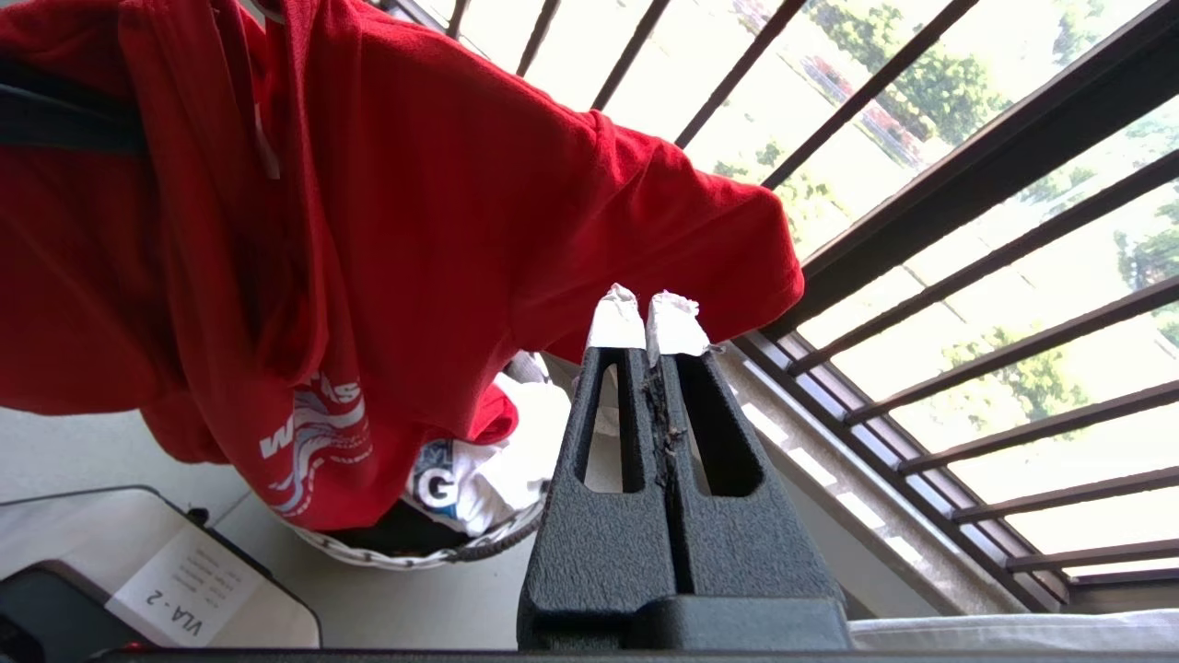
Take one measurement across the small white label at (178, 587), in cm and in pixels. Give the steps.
Physical span ~ 10.2 cm
Endpoints: (148, 561), (223, 626)
Span in the image = sqrt((223 - 148)**2 + (626 - 561)**2) = 99 px
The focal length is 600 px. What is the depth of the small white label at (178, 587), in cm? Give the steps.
Depth = focal length * physical span / span in the image = 600 * 10.2 / 99 = 61.8 cm
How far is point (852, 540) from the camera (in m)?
1.046
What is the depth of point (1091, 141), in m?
0.618
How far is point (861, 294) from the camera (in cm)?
91.0
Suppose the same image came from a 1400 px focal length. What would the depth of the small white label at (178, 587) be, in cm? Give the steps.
Depth = focal length * physical span / span in the image = 1400 * 10.2 / 99 = 144.2 cm
